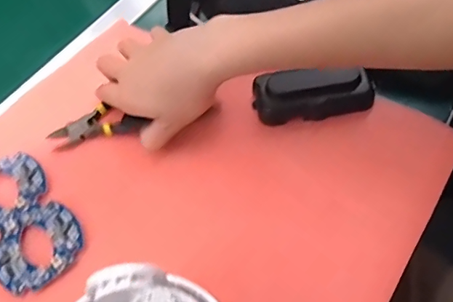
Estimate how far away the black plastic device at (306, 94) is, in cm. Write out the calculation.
Opposite edges: (252, 102), (373, 87)
Actual span ≈ 11.0 cm
Span in pixels = sqrt((373 - 252)^2 + (102 - 87)^2) = 122 px
Focal length ≈ 470 px
Distance from the camera = focal length * actual span / span in pixels = 470 * 11.0 / 122 = 42.4 cm
